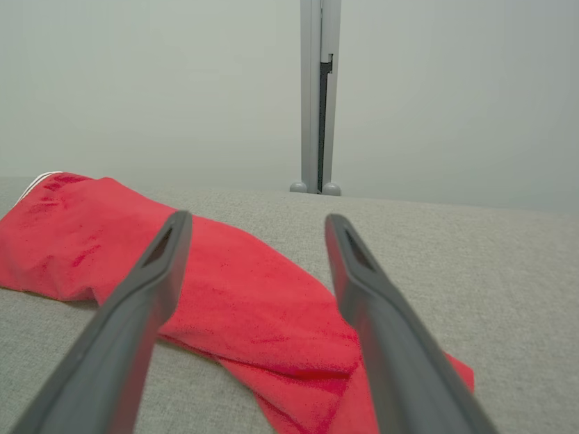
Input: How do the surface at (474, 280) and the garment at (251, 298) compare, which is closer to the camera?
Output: The garment at (251, 298).
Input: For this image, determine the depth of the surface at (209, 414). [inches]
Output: 8 in.
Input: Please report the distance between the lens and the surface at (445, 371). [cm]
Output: 6 cm.
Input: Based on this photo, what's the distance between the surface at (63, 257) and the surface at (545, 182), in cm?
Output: 78 cm.
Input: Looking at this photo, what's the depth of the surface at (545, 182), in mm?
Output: 659 mm.
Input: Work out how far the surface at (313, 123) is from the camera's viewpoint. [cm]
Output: 69 cm.
